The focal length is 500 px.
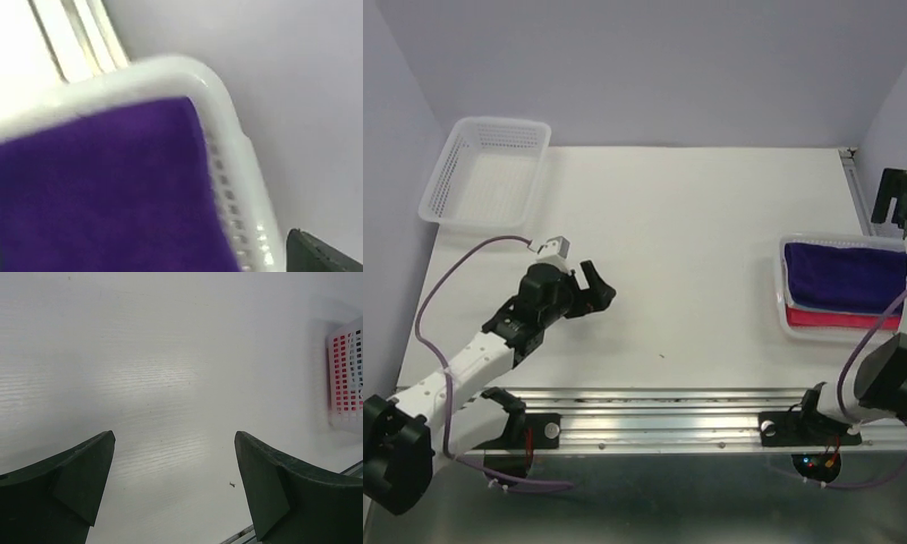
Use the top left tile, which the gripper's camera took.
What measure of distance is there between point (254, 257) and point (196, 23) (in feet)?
0.484

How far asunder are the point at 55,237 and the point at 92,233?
2.3cm

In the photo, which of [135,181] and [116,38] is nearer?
[135,181]

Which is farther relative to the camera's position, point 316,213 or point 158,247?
point 158,247

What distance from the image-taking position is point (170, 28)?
1.084 feet

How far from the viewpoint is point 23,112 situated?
27.1 cm

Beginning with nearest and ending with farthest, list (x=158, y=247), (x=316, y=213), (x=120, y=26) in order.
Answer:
(x=316, y=213)
(x=158, y=247)
(x=120, y=26)

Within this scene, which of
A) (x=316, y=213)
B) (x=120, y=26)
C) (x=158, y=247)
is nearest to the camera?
(x=316, y=213)

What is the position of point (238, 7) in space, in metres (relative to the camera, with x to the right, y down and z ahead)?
(0.029, -0.066, 0.265)

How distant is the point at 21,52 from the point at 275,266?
237mm

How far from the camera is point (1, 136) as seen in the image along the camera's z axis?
10.45 inches

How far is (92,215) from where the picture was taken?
305 mm

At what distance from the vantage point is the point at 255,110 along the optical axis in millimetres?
291

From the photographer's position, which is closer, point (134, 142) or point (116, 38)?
point (134, 142)

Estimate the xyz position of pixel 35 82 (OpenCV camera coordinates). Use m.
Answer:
(-0.109, -0.040, 0.373)

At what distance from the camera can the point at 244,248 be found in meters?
0.314

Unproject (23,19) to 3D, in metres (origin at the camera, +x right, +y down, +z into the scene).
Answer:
(-0.118, -0.086, 0.373)

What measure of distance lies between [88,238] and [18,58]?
150 mm

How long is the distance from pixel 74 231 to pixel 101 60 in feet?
0.486

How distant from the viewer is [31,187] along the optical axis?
0.287 metres

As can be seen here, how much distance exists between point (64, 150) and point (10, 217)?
5.2 cm

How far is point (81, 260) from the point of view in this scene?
12.08 inches

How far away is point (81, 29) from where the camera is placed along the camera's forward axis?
391 mm
